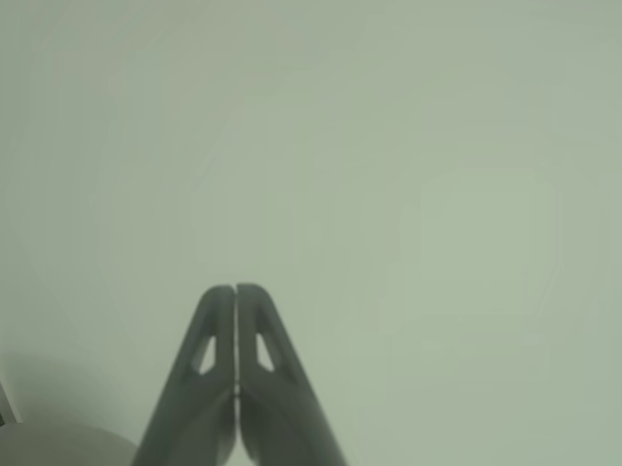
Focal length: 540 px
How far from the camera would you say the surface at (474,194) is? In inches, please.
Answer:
The surface at (474,194) sits about 27.8 in away.
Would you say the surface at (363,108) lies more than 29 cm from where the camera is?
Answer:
yes
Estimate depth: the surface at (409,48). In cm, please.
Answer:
It's about 61.8 cm away.
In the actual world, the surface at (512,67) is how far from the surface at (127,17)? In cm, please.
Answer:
Roughly 42.7 cm in a straight line.
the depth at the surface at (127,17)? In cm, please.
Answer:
That's 58.4 cm.
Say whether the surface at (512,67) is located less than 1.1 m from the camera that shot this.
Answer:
yes
